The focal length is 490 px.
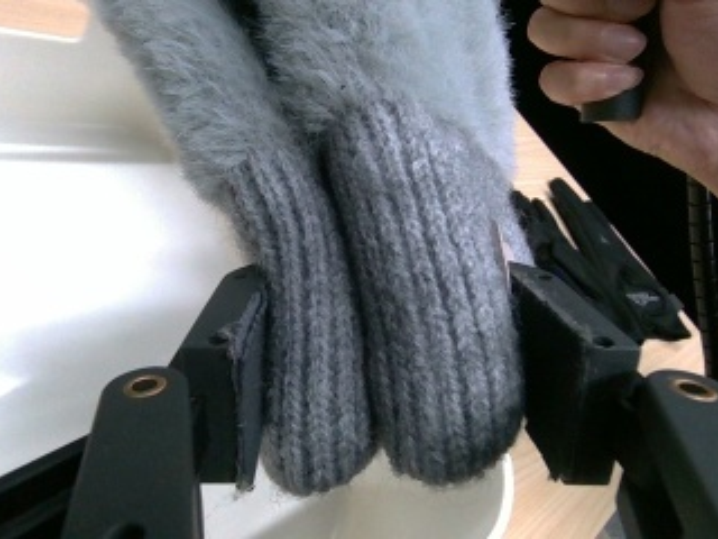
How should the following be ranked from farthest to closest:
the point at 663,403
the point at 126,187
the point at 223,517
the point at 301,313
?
the point at 126,187 > the point at 223,517 > the point at 301,313 > the point at 663,403

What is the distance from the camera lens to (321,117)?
3.49 inches

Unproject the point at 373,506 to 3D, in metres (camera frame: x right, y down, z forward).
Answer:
(0.006, 0.104, 0.213)

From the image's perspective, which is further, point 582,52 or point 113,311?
point 113,311

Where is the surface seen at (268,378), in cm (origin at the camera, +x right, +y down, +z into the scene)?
(-1.6, 1.9, 8.4)

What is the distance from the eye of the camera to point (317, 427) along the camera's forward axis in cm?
8.0

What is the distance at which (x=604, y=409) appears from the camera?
7.4 centimetres

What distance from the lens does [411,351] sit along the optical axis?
0.263ft

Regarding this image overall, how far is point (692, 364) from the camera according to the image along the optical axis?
52.2 cm

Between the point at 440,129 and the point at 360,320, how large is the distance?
0.037 m

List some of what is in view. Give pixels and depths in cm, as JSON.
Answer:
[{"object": "bin", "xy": [12, 225], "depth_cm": 22.0}]

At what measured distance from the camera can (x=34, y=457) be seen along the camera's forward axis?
0.179 m

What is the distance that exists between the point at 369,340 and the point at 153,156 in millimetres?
250

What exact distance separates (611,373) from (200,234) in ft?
0.790

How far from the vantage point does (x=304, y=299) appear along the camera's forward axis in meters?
0.085

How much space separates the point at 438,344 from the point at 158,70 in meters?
0.069

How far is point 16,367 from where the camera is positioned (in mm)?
191

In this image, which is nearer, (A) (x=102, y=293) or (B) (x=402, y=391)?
(B) (x=402, y=391)
